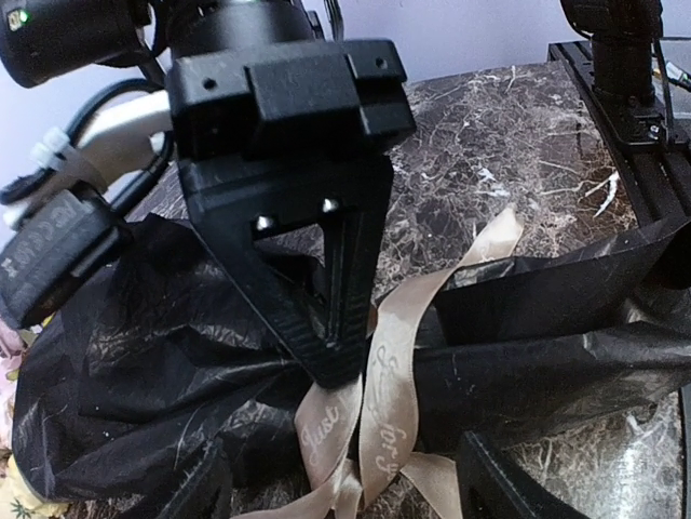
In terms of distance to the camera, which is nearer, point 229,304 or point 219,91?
point 219,91

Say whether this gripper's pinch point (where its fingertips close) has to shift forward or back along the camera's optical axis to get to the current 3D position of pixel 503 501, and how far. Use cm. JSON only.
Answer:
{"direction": "back", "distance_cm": 3.4}

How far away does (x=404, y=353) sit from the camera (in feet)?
0.422

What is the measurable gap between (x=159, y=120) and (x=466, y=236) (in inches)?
8.14

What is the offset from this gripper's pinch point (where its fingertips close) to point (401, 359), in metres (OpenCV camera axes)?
(0.021, -0.019, 0.036)

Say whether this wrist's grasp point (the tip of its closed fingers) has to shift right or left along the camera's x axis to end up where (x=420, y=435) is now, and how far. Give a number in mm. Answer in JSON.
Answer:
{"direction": "right", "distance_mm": 30}

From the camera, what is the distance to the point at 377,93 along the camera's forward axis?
9.5 centimetres

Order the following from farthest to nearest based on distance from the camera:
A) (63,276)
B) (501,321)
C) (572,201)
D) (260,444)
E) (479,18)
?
(479,18) → (572,201) → (260,444) → (501,321) → (63,276)

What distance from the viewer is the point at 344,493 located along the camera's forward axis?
0.128 meters

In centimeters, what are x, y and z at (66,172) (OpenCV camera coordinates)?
(-8.1, -2.6, 8.8)

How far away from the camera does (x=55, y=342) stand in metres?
0.174

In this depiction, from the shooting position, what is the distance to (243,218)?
103 millimetres

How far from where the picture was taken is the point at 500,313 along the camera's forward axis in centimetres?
11.7

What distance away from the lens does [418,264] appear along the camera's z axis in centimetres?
24.5

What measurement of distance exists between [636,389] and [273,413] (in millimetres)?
139

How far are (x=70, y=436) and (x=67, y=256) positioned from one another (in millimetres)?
144

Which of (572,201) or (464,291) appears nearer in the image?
(464,291)

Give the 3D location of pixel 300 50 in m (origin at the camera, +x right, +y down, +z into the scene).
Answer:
(-0.009, -0.052, 0.082)

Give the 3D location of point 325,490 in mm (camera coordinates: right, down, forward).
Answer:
(-4, 88, 124)

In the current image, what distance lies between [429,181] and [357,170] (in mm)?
207

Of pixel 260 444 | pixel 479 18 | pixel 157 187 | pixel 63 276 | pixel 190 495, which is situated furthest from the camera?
pixel 157 187

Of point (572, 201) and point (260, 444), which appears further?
point (572, 201)

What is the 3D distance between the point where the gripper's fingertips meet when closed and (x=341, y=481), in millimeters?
47

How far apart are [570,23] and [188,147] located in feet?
1.100

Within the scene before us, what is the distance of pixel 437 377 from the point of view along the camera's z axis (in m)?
0.119

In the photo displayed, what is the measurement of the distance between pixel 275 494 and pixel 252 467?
39 mm

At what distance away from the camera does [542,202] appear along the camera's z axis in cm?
23.4
